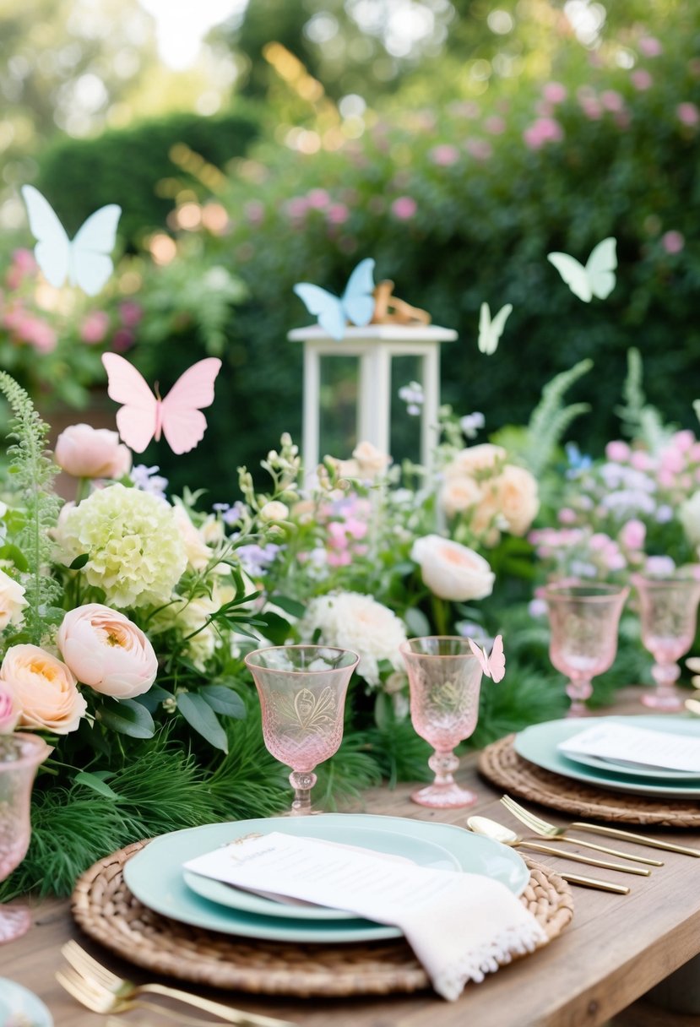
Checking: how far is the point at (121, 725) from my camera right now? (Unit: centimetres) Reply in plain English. The point at (121, 725) is at a depth of 129 centimeters.
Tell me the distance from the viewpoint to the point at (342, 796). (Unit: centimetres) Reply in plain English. In camera coordinates, the point at (342, 796) has a depth of 144 centimeters.
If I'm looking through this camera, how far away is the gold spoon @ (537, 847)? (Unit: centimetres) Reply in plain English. The gold spoon @ (537, 847) appears at a camera distance of 130 centimeters.
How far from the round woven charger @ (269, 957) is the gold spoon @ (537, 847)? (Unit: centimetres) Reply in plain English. The 3D distance between the gold spoon @ (537, 847) and the round woven charger @ (269, 957) comes to 29 centimeters.
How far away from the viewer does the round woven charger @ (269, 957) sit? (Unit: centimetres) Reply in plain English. The range from the camera to the round woven charger @ (269, 957) is 109 centimeters.
